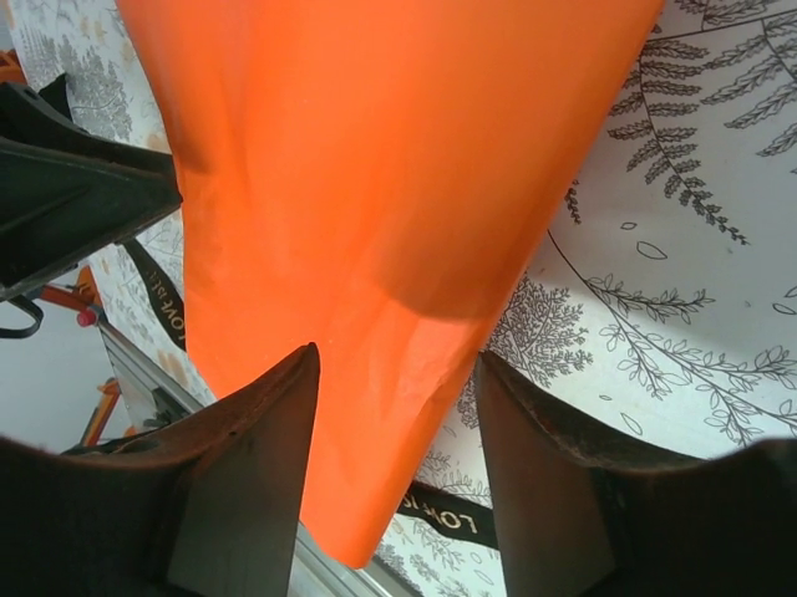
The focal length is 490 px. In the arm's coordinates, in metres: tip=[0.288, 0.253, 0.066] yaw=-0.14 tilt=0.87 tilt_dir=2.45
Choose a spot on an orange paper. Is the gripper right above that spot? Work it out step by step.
Orange paper: at (380, 154)
Spot straight below the gripper: (419, 346)
Error right in the picture ~ -0.020 m
Error up in the picture ~ 0.057 m
Picture right, in the arm's axes = (cos(yaw), sin(yaw)) = (cos(-0.14), sin(-0.14)) = (0.990, -0.140)
Picture up, in the arm's axes = (-sin(yaw), cos(yaw)) = (0.140, 0.990)
Move = error right * picture right + error up * picture up = -0.020 * (0.990, -0.140) + 0.057 * (0.140, 0.990) = (-0.012, 0.059) m
Goal = tip + move = (0.288, 0.253) + (-0.012, 0.059) = (0.276, 0.312) m
Length of the move = sqrt((-0.012)**2 + 0.059**2) = 0.060 m
Lined up (within 0.02 m)? 0.060 >= 0.02, so no
